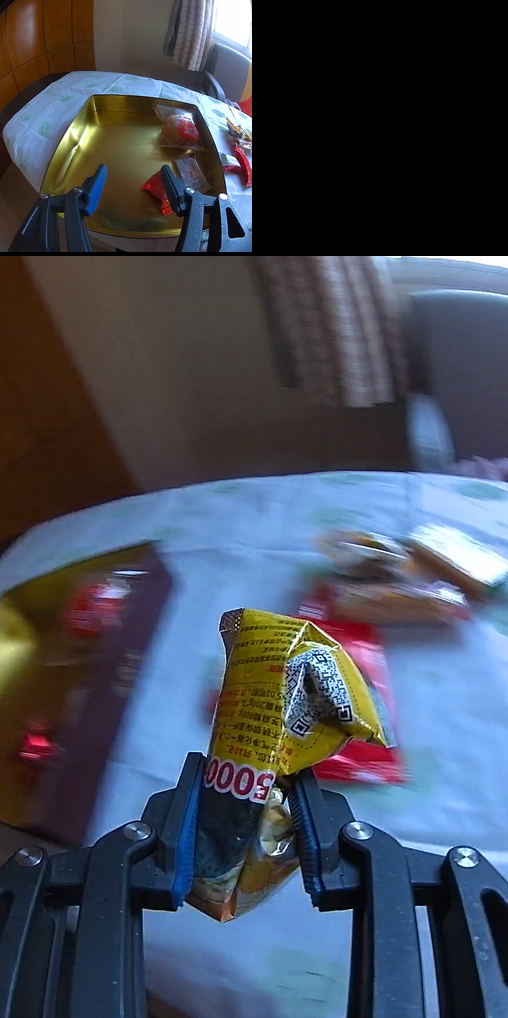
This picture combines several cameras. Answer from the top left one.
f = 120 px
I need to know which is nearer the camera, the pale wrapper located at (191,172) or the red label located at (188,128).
pale wrapper
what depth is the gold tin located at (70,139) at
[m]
0.219
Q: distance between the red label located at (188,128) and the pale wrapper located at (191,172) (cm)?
8.4
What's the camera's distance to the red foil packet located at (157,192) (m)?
0.151
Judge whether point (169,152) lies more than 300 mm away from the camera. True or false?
False
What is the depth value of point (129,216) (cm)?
14.3
